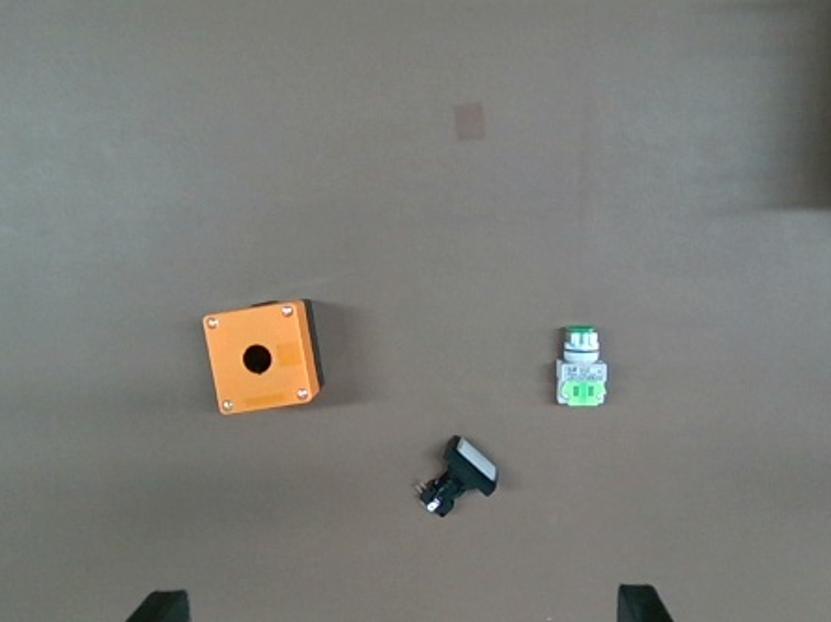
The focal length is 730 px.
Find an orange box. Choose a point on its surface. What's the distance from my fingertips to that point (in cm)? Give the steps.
Where the fingertips would meet: pixel (408, 604), depth ≈ 16.4 cm
Orange box: pixel (264, 352), depth ≈ 55.2 cm
Forward = object depth - fingertip depth = 55.2 - 16.4 = 38.8 cm
Right of the fingertips ≈ -13.4 cm
Down from the fingertips ≈ -4.6 cm
Distance = sqrt(forward^2 + right^2 + down^2) = sqrt(38.8^2 + (-13.4)^2 + (-4.6)^2) = 41.3 cm
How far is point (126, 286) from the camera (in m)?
0.599
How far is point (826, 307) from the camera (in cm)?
61.1
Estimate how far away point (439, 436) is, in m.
0.618
